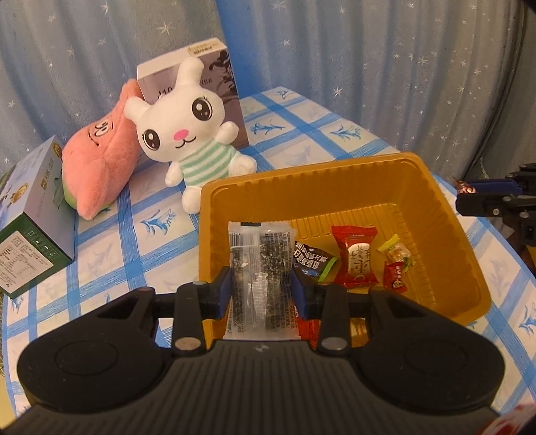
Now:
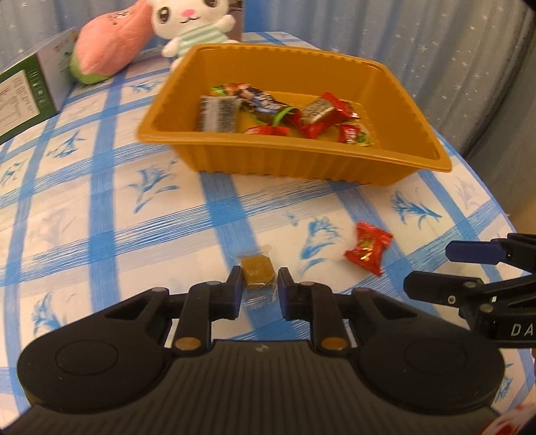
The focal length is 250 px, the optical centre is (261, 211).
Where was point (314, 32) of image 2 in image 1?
[313, 81]
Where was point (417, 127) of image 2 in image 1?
[460, 255]
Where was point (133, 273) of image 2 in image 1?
out of view
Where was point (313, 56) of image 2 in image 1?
[343, 171]
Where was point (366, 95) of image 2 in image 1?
[400, 193]
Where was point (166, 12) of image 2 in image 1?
[154, 136]
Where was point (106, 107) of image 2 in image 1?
[127, 257]
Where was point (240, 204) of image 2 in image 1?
hidden
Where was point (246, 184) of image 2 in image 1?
hidden
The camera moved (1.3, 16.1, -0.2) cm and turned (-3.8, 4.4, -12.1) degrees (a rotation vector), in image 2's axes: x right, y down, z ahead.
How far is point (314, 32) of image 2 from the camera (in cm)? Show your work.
In image 1: (313, 81)
Lens distortion: too large to triangulate
Depth by eye: about 56.6 cm
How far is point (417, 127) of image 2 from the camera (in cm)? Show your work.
In image 1: (460, 255)
Lens distortion: too large to triangulate
Depth by eye: about 21.5 cm
